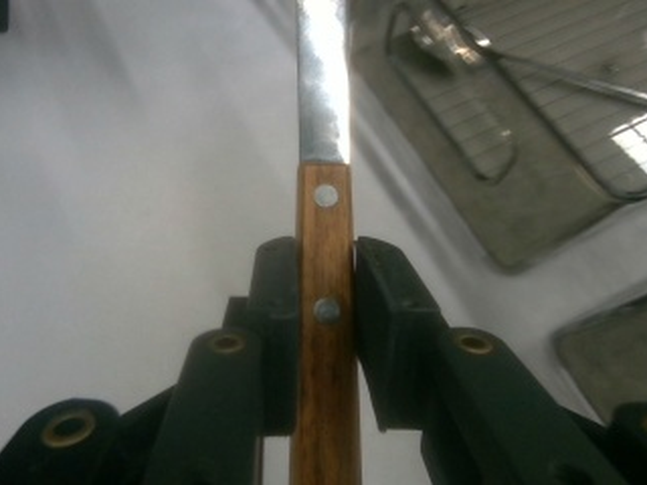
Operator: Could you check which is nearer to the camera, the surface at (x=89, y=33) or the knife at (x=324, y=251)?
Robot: The knife at (x=324, y=251).
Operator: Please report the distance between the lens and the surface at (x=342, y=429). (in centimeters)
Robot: ~8.0 centimeters.
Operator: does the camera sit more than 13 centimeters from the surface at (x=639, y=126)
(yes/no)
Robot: Yes.
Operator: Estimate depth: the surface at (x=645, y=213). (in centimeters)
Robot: ~22.8 centimeters.
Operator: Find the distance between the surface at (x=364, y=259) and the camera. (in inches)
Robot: ~3.4 inches.
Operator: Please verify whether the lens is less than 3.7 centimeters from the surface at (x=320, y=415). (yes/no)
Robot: No.
